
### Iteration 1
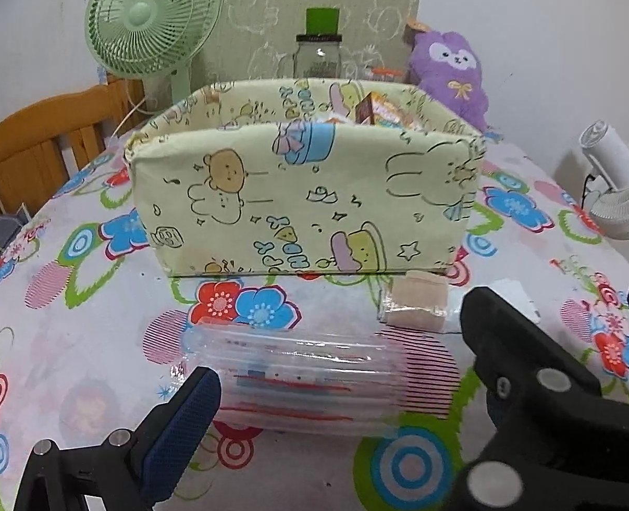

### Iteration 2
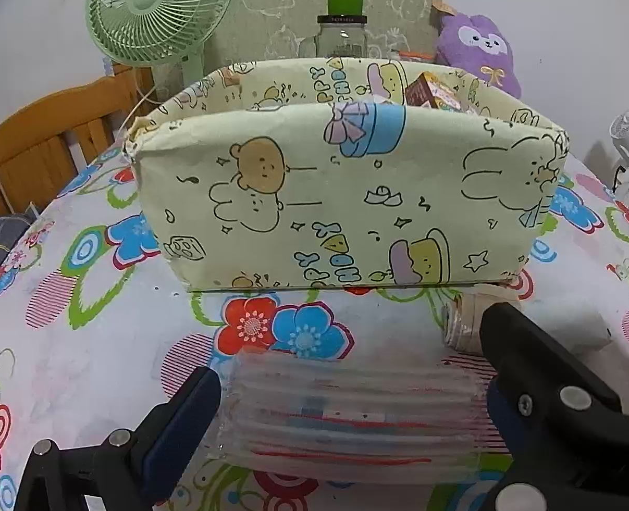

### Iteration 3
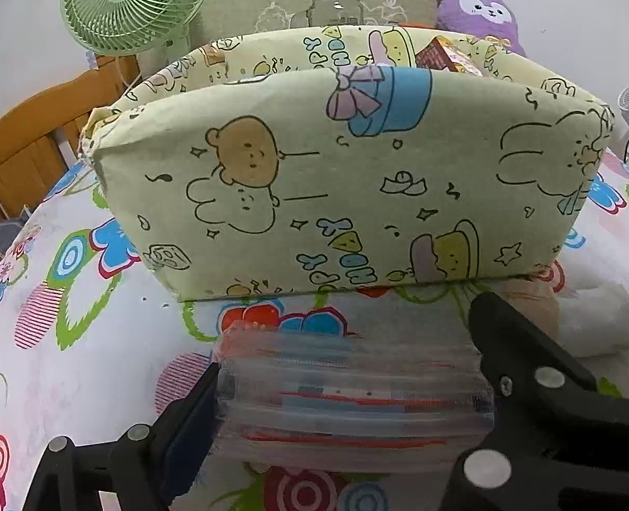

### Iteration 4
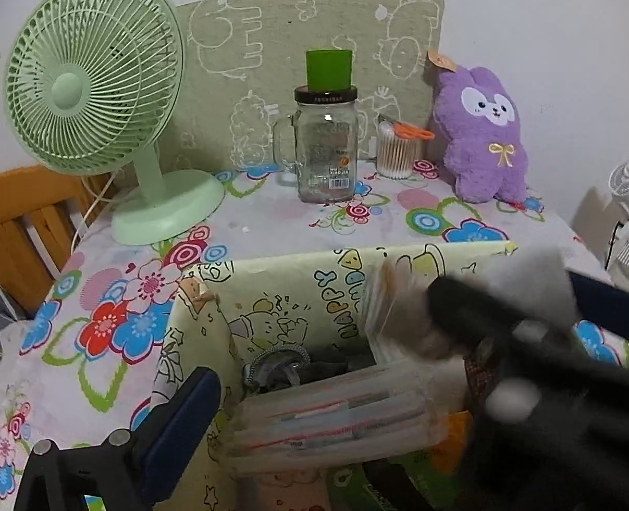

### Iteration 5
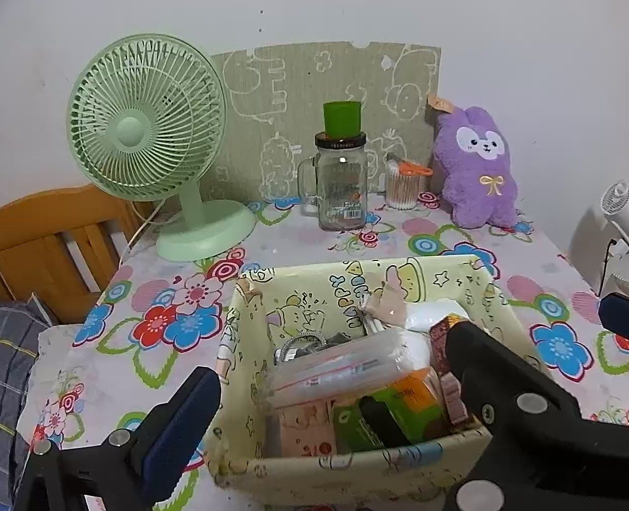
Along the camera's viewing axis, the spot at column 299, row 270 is 9.6 inches out.
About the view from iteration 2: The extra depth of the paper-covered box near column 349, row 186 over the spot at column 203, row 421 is 1.3 inches.
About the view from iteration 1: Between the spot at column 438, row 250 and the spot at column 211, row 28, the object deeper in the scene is the spot at column 211, row 28.
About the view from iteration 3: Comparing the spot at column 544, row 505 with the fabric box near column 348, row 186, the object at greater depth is the fabric box near column 348, row 186.
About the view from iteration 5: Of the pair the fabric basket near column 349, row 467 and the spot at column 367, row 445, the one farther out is the spot at column 367, row 445.
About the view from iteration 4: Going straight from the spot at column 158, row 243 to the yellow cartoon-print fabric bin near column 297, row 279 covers 10.5 inches.
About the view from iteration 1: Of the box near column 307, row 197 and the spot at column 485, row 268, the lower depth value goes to the box near column 307, row 197.
